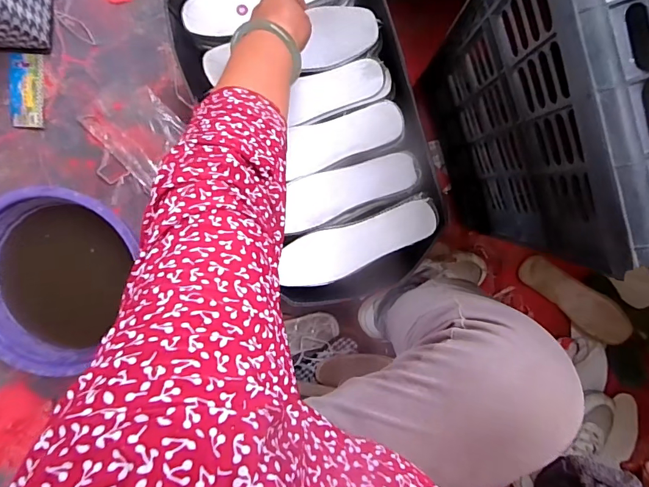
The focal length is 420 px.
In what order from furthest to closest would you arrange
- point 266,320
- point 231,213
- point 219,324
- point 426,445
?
point 426,445, point 231,213, point 266,320, point 219,324

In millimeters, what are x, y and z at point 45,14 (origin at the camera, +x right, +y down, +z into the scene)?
(-443, -365, 705)

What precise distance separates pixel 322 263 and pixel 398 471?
33.5cm

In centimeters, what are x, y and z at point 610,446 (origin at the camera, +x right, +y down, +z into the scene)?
(52.9, 37.6, 73.6)

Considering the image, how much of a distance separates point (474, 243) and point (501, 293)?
0.10 metres

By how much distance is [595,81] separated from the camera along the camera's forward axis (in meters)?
0.27

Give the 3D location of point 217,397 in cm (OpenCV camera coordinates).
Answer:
(-4.9, 7.1, 19.6)

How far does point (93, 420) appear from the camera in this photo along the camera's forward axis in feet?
0.58

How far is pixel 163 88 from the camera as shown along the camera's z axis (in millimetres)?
739

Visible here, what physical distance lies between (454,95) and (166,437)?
554 millimetres

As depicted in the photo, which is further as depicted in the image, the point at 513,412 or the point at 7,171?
the point at 7,171

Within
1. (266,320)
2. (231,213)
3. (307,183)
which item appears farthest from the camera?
(307,183)

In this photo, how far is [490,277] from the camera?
0.74 metres

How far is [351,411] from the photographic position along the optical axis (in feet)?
1.20

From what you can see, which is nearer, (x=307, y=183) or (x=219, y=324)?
(x=219, y=324)

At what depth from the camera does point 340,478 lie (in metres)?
0.26

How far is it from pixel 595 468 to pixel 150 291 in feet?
1.47

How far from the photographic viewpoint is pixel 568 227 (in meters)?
0.38

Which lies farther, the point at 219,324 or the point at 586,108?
the point at 586,108

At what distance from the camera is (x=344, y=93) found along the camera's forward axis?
0.59m

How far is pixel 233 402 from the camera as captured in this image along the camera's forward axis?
202mm

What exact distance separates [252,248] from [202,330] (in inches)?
2.95

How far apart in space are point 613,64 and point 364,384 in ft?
1.03
